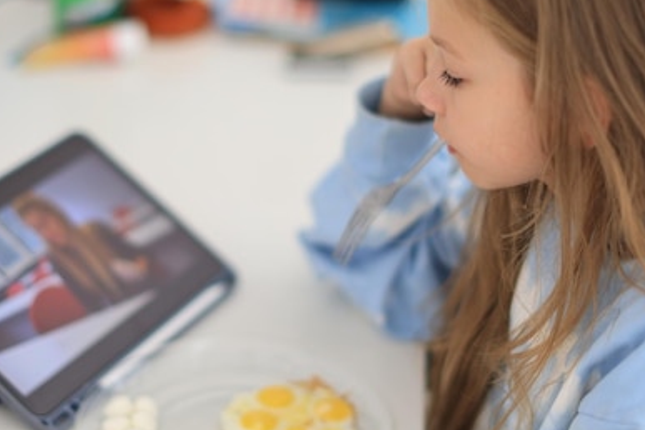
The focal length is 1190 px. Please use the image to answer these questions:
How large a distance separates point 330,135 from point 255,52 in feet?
0.77

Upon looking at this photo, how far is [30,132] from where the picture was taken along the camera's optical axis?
4.21ft

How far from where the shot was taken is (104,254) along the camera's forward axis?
1024 millimetres

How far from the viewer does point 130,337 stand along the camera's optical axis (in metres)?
0.98

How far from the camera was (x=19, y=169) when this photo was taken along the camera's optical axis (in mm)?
1025

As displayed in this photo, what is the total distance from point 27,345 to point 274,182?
36 centimetres

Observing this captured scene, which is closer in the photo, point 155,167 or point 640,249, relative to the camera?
point 640,249

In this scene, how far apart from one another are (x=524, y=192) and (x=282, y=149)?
1.35ft

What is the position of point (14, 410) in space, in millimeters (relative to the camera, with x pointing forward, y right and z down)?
(899, -233, 148)

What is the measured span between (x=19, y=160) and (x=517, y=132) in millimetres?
622

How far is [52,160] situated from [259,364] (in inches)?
10.4

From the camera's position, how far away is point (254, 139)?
129 cm

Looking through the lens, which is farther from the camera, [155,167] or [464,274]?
[155,167]

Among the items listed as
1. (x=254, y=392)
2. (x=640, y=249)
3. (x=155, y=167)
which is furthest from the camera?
(x=155, y=167)

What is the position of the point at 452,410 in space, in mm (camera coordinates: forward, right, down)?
(1006, 109, 164)

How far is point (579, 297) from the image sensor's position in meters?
0.81

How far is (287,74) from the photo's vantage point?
1426mm

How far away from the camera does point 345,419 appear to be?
3.01ft

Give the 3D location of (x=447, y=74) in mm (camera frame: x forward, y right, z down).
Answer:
(818, 86, -97)

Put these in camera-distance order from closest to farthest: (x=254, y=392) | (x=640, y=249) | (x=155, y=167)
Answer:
(x=640, y=249)
(x=254, y=392)
(x=155, y=167)

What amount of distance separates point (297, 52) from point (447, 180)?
45 centimetres

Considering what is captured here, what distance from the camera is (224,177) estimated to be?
1214mm

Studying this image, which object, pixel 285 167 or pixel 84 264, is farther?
pixel 285 167
